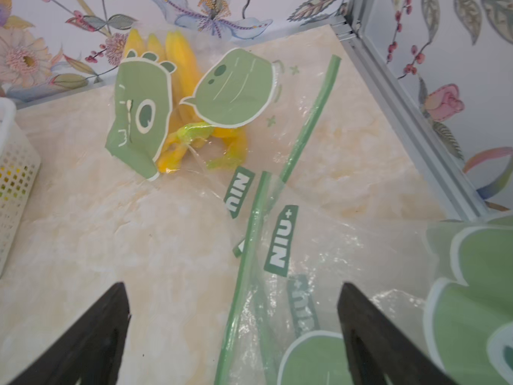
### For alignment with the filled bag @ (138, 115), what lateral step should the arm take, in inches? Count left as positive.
5.6

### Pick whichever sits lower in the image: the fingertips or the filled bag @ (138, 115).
the fingertips

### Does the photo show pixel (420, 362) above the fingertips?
no

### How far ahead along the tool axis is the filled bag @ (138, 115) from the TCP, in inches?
11.0

